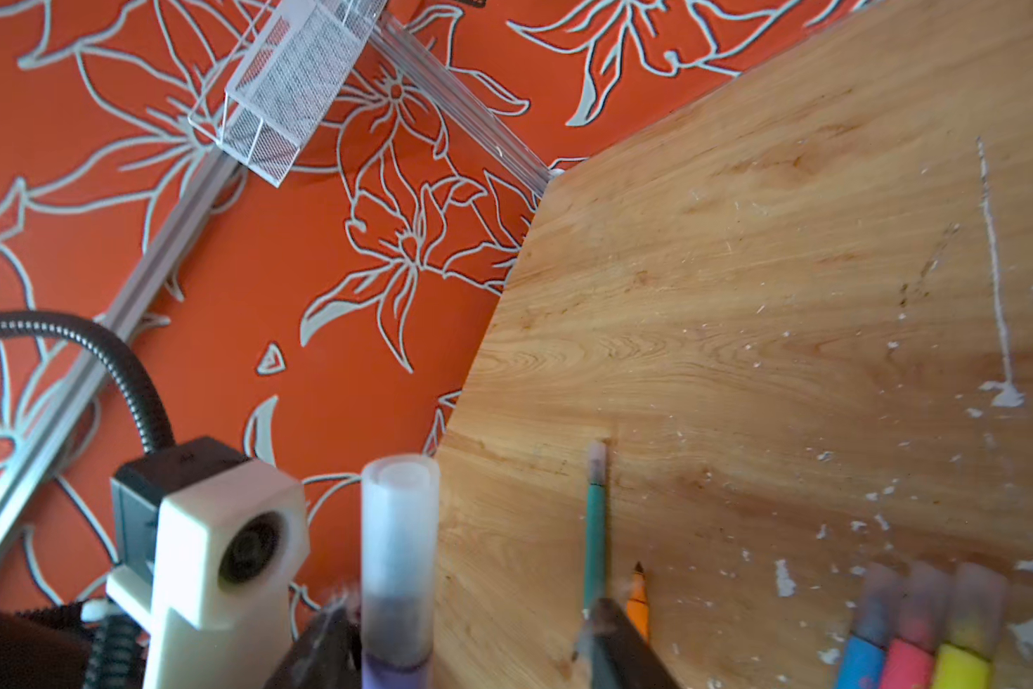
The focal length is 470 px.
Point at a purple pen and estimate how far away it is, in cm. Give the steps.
Position in the image: (397, 479)
Opposite edges: (362, 621), (432, 621)
Size in the image = 432 - 362 = 70 px
Physical size: about 1.4 cm
Depth = focal length * physical size / size in the image = 470 * 1.4 / 70 = 9.4 cm
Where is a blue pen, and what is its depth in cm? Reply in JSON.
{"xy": [875, 617], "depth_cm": 23.1}
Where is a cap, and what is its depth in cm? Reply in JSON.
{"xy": [922, 611], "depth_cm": 22.0}
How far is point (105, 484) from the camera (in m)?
0.539
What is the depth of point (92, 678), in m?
0.135
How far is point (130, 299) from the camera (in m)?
0.538
